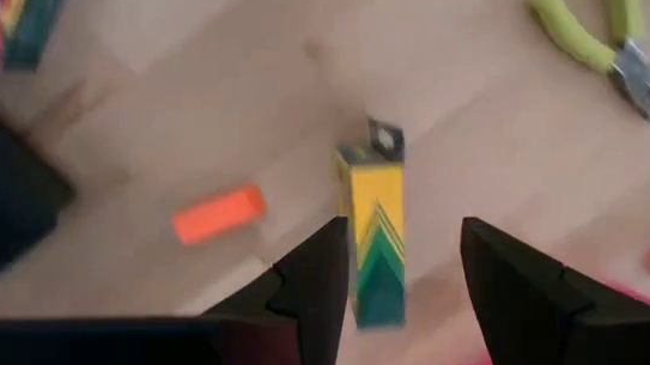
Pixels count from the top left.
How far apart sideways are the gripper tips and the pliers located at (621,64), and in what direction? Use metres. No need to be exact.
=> For the pliers located at (621,64): 0.16 metres to the right.
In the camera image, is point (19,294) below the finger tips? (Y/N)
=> Y.
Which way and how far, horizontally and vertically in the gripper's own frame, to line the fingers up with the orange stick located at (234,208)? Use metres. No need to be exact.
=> The alignment correction needed for the orange stick located at (234,208) in the gripper's own frame is 0.11 metres to the left and 0.06 metres down.
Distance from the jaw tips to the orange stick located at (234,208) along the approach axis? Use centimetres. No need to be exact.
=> 14 centimetres or so.
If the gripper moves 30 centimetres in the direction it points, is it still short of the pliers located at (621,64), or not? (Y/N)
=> N
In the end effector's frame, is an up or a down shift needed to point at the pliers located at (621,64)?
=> In the tool frame, the vertical direction toward the pliers located at (621,64) is up.
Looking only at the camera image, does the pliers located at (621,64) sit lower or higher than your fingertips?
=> The pliers located at (621,64) is higher in the camera image.
